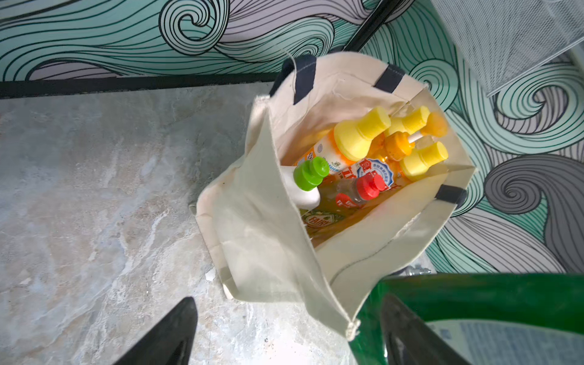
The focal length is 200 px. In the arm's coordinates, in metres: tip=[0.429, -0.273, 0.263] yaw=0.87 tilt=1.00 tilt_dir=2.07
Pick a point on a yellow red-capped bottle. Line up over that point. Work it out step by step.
Yellow red-capped bottle: pixel (341, 197)
Spot straight below the gripper: (202, 293)
Gap right in the image ≈ 0.143 m
Gap up in the image ≈ 0.113 m
Image right, in the arm's axes = (cos(yaw), sin(yaw)) = (cos(0.87), sin(0.87)) = (0.645, 0.764)
Image up, in the arm's axes = (-sin(yaw), cos(yaw)) = (-0.764, 0.645)
Move = gap right * image right + gap up * image up = 0.143 * (0.645, 0.764) + 0.113 * (-0.764, 0.645) = (0.006, 0.182) m
Target = tip + move = (0.429, -0.273) + (0.006, 0.182) = (0.435, -0.091) m
Length of the move = sqrt(0.006^2 + 0.182^2) = 0.182 m
Lined up before the move (within 0.02 m)? 0.182 >= 0.02, so no
